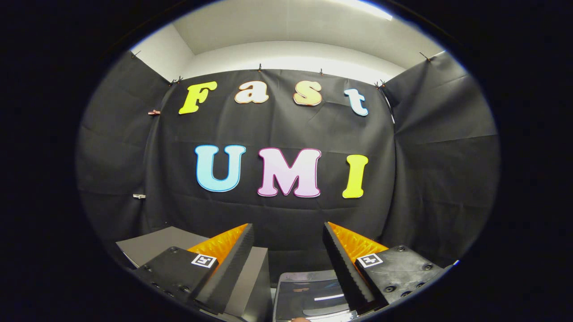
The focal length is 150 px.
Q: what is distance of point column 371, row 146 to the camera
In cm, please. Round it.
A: roughly 84 cm
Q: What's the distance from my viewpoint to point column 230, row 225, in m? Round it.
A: roughly 0.75 m
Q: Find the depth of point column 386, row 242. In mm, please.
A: roughly 777 mm
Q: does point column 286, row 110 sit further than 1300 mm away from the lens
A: no
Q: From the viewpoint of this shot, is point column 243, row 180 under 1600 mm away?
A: yes
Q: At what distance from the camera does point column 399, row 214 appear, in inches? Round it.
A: roughly 30 in
